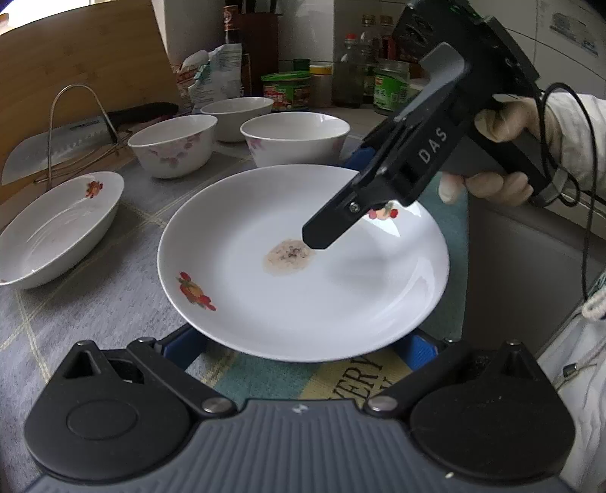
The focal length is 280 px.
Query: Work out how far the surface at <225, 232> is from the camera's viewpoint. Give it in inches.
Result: 8.2
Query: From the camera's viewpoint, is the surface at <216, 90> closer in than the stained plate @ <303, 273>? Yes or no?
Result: No.
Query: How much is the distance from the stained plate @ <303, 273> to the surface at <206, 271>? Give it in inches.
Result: 2.5
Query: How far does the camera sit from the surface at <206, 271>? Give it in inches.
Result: 7.0
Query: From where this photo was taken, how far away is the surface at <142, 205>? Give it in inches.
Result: 10.3
